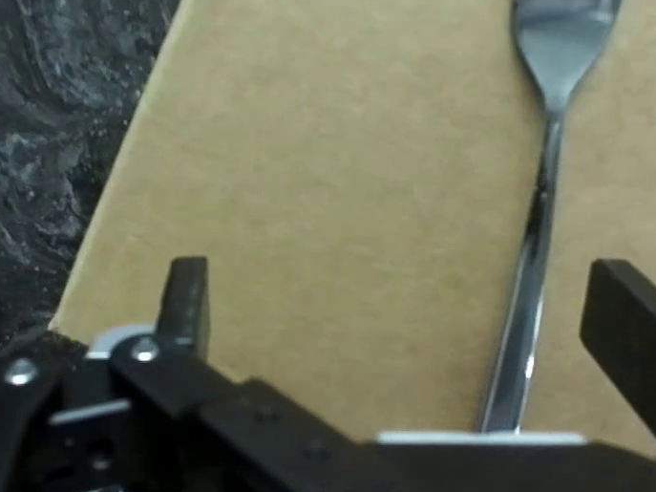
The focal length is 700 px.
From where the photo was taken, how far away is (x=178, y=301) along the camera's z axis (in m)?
0.132

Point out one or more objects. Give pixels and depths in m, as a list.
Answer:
- fork [560,35]: 0.176 m

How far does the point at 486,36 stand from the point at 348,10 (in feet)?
0.116

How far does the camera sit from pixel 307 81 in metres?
0.180

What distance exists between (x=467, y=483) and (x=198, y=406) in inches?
1.41

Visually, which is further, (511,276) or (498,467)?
(511,276)

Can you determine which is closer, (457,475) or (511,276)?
(457,475)

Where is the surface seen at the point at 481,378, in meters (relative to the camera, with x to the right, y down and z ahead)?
(0.044, 0.039, 0.211)

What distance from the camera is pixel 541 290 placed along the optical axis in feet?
0.644

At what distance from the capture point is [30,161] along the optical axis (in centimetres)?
26.4

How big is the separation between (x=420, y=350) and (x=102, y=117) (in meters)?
0.147

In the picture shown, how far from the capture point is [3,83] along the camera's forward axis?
0.833 feet

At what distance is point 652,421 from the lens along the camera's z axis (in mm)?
142

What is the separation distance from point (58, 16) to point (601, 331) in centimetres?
20.8

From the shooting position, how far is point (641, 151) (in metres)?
0.190

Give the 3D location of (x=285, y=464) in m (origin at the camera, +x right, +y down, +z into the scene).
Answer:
(-0.005, 0.026, 0.084)

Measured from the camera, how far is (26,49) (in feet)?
0.821

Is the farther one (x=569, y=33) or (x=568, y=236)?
(x=568, y=236)
